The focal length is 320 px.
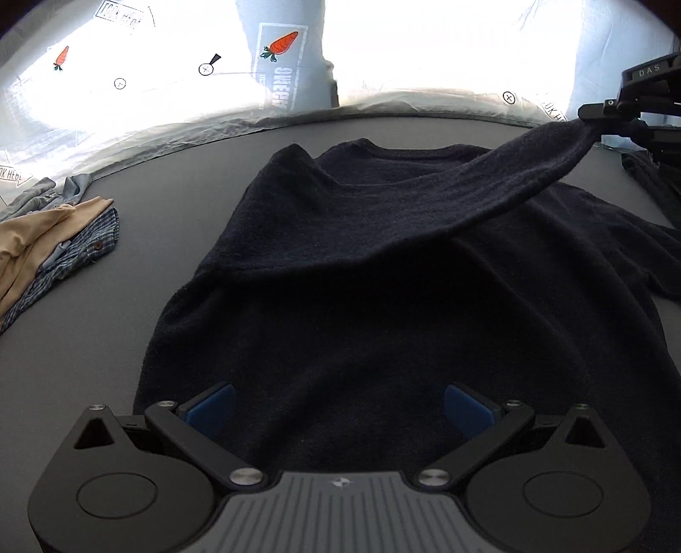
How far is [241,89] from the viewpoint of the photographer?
1.494ft

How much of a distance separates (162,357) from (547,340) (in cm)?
27.8

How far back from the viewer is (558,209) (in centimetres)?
30.1

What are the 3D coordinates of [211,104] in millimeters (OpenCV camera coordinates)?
(-243, -389, 476)

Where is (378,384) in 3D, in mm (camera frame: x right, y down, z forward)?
(25, 48, 198)

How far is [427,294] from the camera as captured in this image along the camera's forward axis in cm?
23.6

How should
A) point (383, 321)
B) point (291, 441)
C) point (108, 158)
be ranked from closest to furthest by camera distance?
point (291, 441) < point (383, 321) < point (108, 158)

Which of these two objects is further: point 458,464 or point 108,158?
point 108,158

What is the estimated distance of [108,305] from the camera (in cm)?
28.8

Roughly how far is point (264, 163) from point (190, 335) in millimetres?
324

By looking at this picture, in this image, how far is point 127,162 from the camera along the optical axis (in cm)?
52.2

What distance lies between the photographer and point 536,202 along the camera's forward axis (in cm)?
30.5

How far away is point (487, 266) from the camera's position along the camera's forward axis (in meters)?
0.237

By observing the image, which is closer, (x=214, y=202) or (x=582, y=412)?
(x=582, y=412)

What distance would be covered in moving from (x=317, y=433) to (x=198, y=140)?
58.6 centimetres

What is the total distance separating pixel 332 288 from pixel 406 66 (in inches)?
18.70

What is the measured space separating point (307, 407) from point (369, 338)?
0.065m

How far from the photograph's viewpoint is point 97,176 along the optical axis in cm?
52.6

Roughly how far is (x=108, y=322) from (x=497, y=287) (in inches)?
14.75

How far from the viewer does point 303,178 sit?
0.943ft

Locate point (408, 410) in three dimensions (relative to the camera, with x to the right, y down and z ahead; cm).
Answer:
(4.3, 6.3, 18.7)

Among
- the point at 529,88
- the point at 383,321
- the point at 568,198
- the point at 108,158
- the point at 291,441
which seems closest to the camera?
the point at 291,441

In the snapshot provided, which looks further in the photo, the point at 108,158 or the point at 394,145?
the point at 108,158
